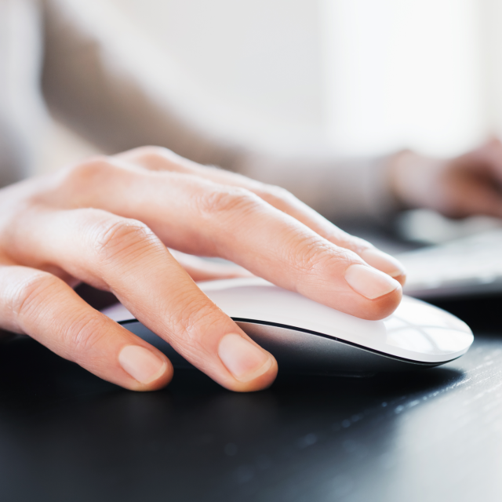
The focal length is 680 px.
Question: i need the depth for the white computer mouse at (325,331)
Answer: 169mm.

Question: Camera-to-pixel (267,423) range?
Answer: 144mm.

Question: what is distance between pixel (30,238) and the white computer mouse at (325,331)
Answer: 103mm.

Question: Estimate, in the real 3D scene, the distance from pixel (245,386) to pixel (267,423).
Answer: 19mm.

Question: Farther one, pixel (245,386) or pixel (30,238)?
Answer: Pixel (30,238).

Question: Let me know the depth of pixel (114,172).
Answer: 234mm.

